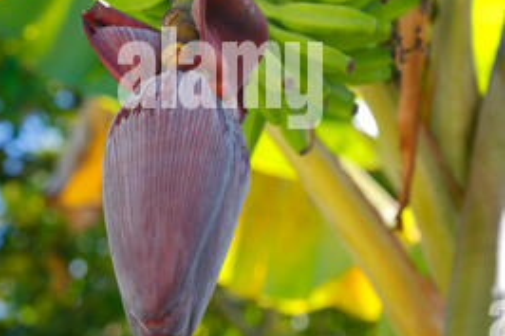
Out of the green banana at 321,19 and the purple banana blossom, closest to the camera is the purple banana blossom.
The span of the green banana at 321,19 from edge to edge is 0.030 meters.
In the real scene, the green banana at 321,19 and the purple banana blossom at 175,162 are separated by 0.312 meters, point to point.
